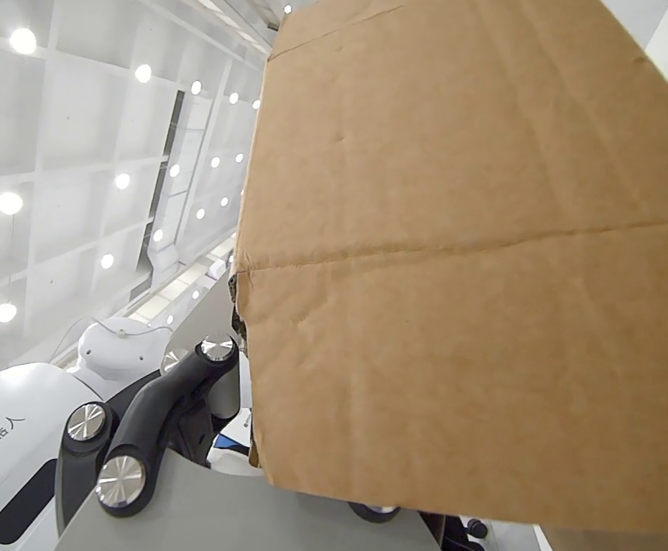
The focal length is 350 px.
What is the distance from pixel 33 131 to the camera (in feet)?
8.85

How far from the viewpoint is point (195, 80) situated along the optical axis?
4452 mm

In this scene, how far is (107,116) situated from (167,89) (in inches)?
36.47

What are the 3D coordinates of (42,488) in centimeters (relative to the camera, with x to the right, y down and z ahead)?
(-22.3, 16.7, 23.5)

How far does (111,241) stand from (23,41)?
2457 millimetres

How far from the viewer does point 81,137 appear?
3198mm

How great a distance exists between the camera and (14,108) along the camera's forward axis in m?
2.46

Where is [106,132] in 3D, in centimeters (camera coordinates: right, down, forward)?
(-258.4, -160.8, 344.6)

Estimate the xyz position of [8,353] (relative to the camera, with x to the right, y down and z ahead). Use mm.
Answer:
(-3667, 926, 3357)

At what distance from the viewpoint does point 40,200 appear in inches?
119.30

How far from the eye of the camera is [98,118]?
3.30 metres

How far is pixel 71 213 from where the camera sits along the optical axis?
3.44 m

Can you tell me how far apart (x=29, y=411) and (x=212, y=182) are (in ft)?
20.74

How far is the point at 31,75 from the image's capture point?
8.155 feet

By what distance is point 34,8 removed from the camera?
7.614 feet
